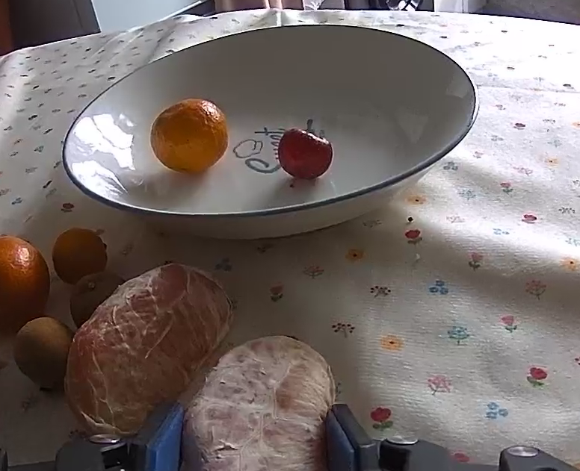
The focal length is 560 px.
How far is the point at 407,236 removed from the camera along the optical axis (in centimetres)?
22.9

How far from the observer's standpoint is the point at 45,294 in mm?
215

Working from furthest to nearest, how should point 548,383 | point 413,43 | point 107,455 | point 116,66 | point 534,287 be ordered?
point 116,66
point 413,43
point 534,287
point 548,383
point 107,455

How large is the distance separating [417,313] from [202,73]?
216mm

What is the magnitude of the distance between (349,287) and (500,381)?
0.070 meters

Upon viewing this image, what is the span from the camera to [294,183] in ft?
0.871

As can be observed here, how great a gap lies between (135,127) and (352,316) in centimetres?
17.9

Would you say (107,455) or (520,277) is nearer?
(107,455)

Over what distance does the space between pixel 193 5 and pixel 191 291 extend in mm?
1139

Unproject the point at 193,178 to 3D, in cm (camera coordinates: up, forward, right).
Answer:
(3.0, 28.2, -4.9)

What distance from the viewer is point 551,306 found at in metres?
0.192

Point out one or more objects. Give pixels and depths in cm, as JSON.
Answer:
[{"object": "cloth-covered bench", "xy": [579, 252], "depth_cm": 20.8}, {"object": "mandarin", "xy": [188, 135], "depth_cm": 26.6}, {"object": "small red fruit", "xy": [304, 151], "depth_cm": 25.4}, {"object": "white bowl", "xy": [456, 88], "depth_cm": 26.7}]

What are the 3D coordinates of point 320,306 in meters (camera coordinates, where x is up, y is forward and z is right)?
(-0.027, 0.209, 0.011)

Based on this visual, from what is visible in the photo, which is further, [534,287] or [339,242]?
[339,242]

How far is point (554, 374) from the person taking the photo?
17.0 cm

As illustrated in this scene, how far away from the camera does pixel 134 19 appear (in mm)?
1056

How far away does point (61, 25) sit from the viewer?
1.022 m

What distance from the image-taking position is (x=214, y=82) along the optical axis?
339mm
